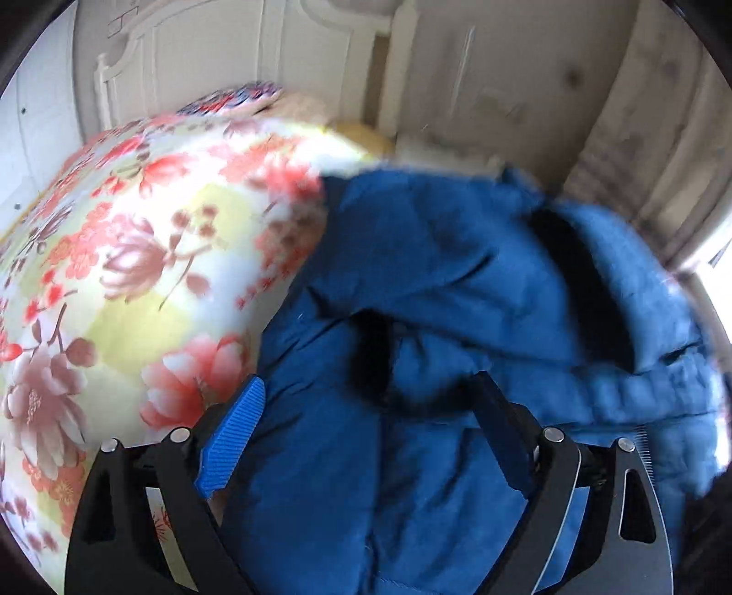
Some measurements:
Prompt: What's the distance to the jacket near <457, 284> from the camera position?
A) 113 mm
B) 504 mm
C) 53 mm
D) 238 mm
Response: A

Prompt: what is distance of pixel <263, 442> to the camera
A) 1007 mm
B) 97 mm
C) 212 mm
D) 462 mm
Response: B

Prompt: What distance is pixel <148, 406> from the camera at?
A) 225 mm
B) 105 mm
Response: B

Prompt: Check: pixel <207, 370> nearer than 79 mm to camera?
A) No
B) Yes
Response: A

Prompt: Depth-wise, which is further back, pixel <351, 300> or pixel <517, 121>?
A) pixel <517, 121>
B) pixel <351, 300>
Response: A

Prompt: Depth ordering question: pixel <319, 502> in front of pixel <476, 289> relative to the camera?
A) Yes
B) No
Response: A

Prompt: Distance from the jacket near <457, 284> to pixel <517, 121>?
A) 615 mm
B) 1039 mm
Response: B

